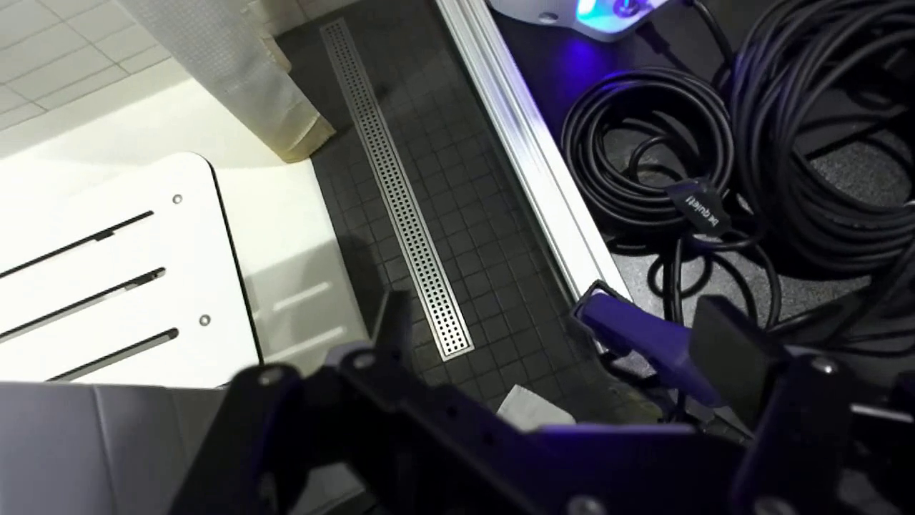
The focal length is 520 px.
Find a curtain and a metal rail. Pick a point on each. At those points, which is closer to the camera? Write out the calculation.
Curtain: pixel (229, 64), depth ~ 91.3 cm
Metal rail: pixel (525, 135), depth ~ 32.7 cm
Depths: 32.7 < 91.3
Answer: metal rail
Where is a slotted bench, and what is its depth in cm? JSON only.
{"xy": [193, 258], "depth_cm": 70.6}
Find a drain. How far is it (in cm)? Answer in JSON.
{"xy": [401, 193], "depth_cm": 120.6}
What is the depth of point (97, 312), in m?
0.70
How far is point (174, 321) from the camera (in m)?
0.68
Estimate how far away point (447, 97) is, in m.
1.25
